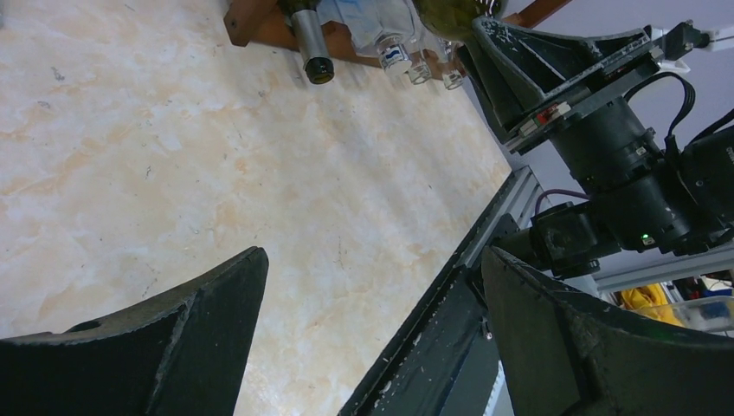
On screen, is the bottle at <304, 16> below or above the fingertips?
above
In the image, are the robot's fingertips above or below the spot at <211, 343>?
above
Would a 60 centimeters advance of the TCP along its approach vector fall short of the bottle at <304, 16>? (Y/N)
N
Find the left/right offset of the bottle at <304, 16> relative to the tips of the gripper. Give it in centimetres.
7.0 centimeters left
